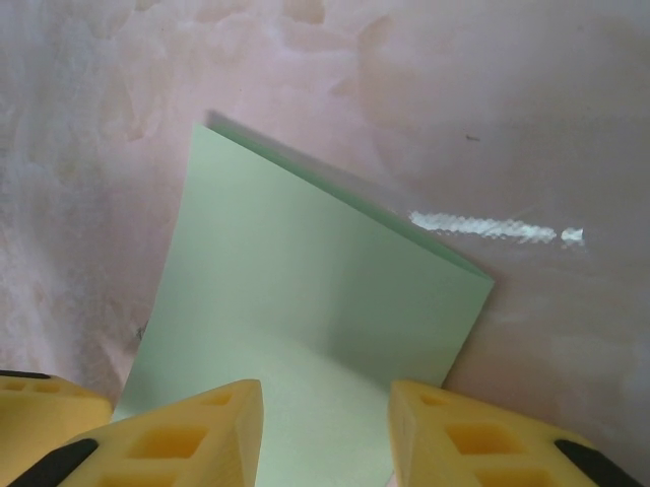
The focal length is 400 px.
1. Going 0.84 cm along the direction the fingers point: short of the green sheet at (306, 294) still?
Yes
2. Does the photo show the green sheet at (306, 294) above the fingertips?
Yes
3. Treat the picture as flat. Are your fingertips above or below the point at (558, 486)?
Above
